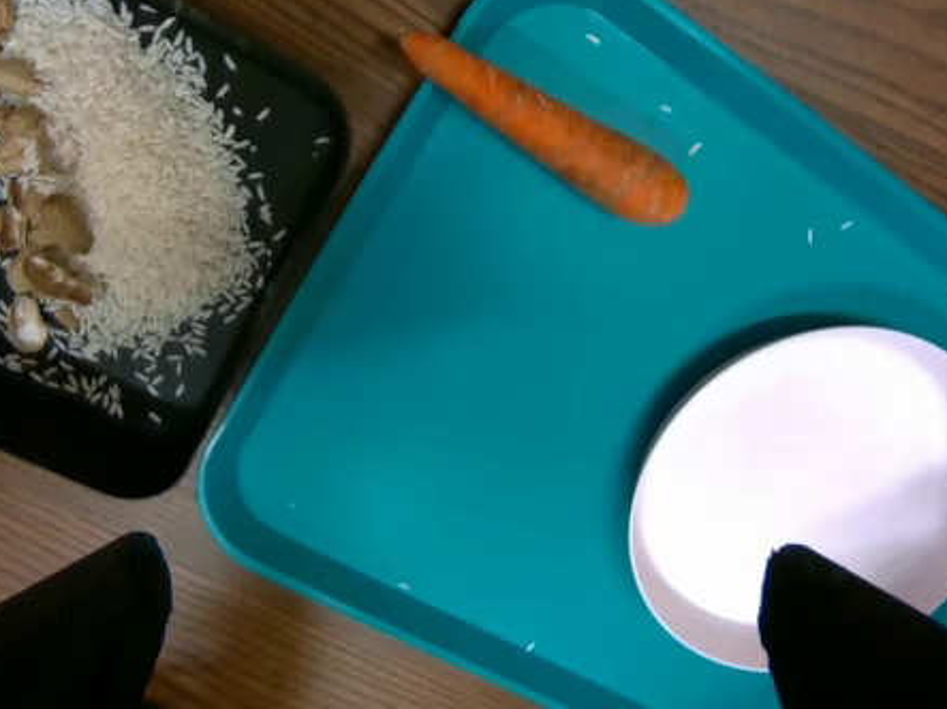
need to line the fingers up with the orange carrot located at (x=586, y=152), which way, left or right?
Right
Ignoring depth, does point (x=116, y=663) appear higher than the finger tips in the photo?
No
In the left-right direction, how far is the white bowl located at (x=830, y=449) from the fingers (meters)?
Right by 0.180 meters
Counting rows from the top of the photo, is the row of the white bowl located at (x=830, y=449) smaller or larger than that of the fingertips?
Smaller
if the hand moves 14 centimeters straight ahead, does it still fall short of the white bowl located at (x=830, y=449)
Yes
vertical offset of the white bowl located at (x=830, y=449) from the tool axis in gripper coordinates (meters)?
Down by 0.134 meters
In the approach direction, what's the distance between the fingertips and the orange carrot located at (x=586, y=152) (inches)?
About 7.8 inches
